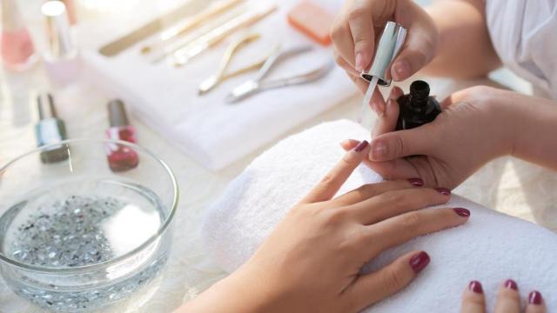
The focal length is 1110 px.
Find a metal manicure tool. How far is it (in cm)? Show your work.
Position in the image: (279, 82)
Opposite edges: (225, 99), (331, 62)
Size in pixels = √((331 - 225)² + (99 - 62)²) = 112 px
Physical size ≈ 9.6 cm
Depth = focal length · physical size / size in pixels = 1110 · 9.6 / 112 = 95.1 cm
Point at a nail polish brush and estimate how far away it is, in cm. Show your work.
Position in the image: (383, 60)
Opposite edges: (358, 121), (398, 23)
Size in pixels = √((398 - 358)² + (121 - 23)²) = 106 px
Physical size ≈ 7.0 cm
Depth = focal length · physical size / size in pixels = 1110 · 7.0 / 106 = 73.3 cm
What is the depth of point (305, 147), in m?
0.784
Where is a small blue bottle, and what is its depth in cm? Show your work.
Position in the image: (50, 130)
Opposite edges: (43, 94), (56, 162)
Size in pixels = √((56 - 43)² + (162 - 94)²) = 69 px
Physical size ≈ 5.8 cm
Depth = focal length · physical size / size in pixels = 1110 · 5.8 / 69 = 93.3 cm
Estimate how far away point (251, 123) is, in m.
0.919
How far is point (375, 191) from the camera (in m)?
0.747
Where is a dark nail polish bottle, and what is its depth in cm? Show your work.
Position in the image: (120, 133)
Opposite edges: (116, 100), (124, 170)
Size in pixels = √((124 - 116)² + (170 - 100)²) = 70 px
Physical size ≈ 5.9 cm
Depth = focal length · physical size / size in pixels = 1110 · 5.9 / 70 = 93.6 cm
